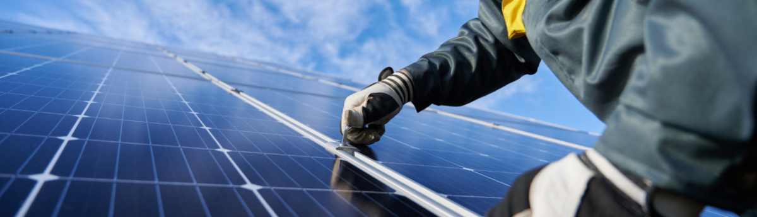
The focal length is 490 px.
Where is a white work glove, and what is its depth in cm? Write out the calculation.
Location: (375, 106)
Endpoints: (347, 140), (406, 74)
Size in the image = √((406 − 347)² + (140 − 74)²) = 89 px
True size ≈ 17.4 cm
Depth = focal length × true size ÷ size in the image = 490 × 17.4 ÷ 89 = 95.8 cm
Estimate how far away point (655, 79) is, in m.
0.417
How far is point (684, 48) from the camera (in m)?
0.408
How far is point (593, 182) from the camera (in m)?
0.442
